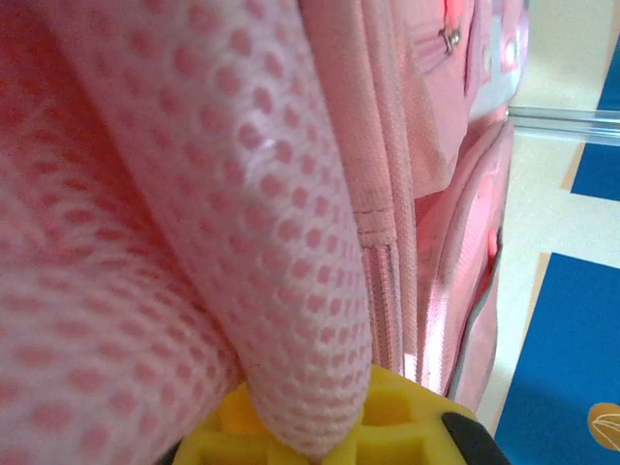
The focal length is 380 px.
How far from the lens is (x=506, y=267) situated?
25.95 inches

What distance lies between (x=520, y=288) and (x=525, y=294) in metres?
0.01

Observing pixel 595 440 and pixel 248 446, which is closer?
pixel 248 446

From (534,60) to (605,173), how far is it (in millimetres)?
232

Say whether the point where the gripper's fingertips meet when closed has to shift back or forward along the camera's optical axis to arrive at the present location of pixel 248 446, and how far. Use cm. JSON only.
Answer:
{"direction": "back", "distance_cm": 3.5}

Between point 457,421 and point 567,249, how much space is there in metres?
0.70

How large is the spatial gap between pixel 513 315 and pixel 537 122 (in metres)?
0.35

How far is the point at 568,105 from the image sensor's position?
653mm

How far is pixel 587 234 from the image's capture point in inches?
24.45

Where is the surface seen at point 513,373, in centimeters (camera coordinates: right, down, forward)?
(32.7, 22.8, 60.8)

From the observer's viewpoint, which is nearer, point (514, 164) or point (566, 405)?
point (566, 405)

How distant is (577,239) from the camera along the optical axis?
625 millimetres

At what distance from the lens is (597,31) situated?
1.655 feet

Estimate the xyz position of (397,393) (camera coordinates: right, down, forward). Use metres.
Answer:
(0.016, 0.030, 0.070)

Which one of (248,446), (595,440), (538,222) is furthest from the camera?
(538,222)

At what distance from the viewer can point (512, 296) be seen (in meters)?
0.64

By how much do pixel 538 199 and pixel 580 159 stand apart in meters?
0.10

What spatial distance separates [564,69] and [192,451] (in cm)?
72.6

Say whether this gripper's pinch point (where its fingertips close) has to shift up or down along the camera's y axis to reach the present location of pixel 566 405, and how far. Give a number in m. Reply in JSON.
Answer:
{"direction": "down", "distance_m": 0.226}

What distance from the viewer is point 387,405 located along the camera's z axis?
7.0cm

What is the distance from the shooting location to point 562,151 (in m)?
0.68

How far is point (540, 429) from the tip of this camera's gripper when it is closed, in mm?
647

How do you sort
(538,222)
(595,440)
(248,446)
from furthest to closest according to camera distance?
1. (538,222)
2. (595,440)
3. (248,446)

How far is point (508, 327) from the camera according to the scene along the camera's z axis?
63.1 cm

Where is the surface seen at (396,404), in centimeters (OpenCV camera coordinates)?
(1.6, 3.1, 6.9)

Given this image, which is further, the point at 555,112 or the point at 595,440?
the point at 555,112

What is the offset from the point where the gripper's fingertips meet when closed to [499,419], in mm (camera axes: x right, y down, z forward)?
(298, 263, 504)
